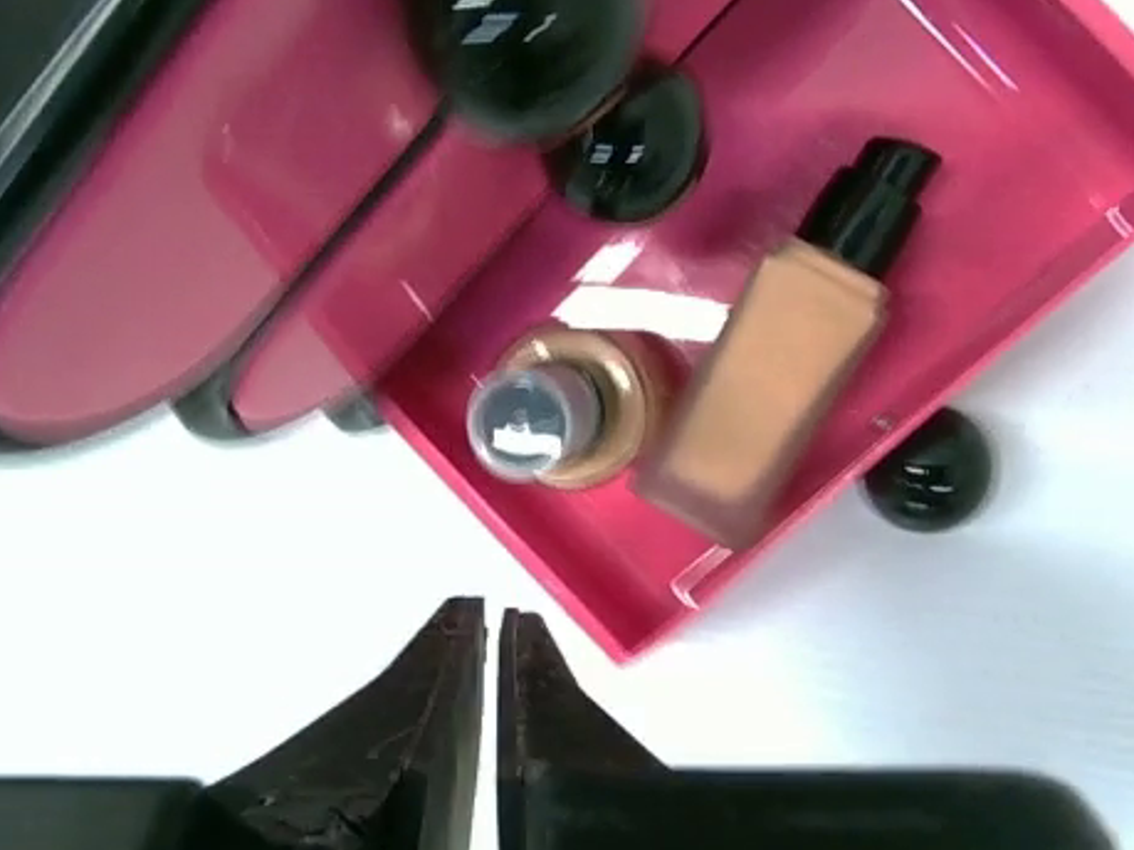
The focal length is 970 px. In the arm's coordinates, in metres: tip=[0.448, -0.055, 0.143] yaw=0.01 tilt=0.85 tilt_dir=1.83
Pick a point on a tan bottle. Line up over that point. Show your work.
Tan bottle: pixel (804, 324)
Where the gripper would land: (624, 550)
Gap right in the image ≈ 0.047 m
Gap up in the image ≈ 0.056 m
Image right, in the arm's axes = (cos(yaw), sin(yaw)) = (cos(0.01), sin(0.01)) = (1.000, 0.010)
Image up, in the arm's axes = (-sin(yaw), cos(yaw)) = (-0.010, 1.000)
Move = gap right · image right + gap up · image up = 0.047 · (1.000, 0.010) + 0.056 · (-0.010, 1.000) = (0.046, 0.056) m
Target = tip + move = (0.448, -0.055) + (0.046, 0.056) = (0.494, 0.001) m
Length of the move = √(0.046² + 0.056²) = 0.072 m
Lined up before the move (within 0.02 m)? 0.072 ≥ 0.02, so no
